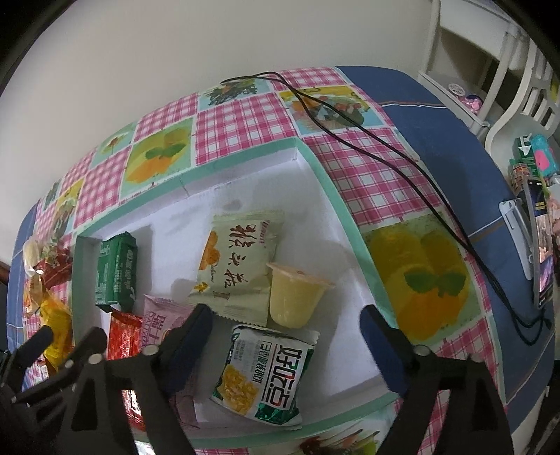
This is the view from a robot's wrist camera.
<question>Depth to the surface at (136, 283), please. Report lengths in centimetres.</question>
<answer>17.4</answer>
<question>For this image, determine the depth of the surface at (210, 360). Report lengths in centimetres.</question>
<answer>14.5</answer>
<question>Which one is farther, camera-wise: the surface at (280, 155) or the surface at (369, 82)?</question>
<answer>surface at (369, 82)</answer>
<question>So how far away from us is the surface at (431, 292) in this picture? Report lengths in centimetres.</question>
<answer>15.0</answer>
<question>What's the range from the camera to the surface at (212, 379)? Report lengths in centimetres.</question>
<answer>13.9</answer>
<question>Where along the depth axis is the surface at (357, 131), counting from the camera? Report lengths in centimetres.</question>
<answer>22.1</answer>
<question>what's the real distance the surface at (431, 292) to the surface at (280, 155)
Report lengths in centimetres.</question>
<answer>18.8</answer>
